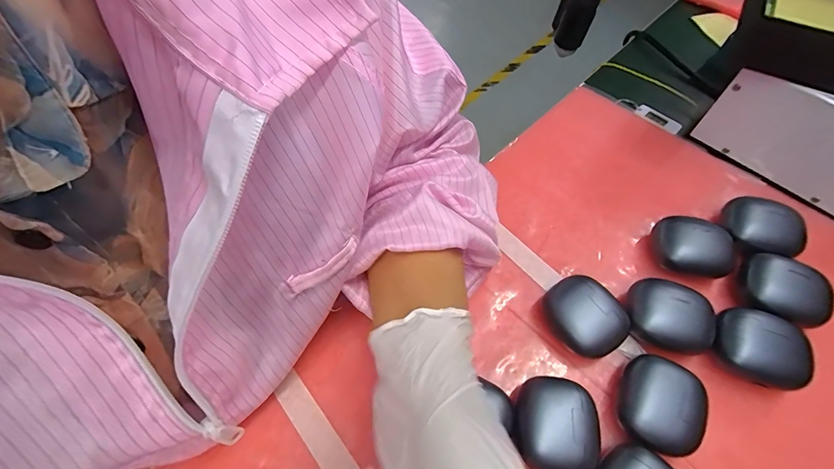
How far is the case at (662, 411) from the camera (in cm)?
24.7
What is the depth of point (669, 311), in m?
0.26
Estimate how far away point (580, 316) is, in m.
0.27
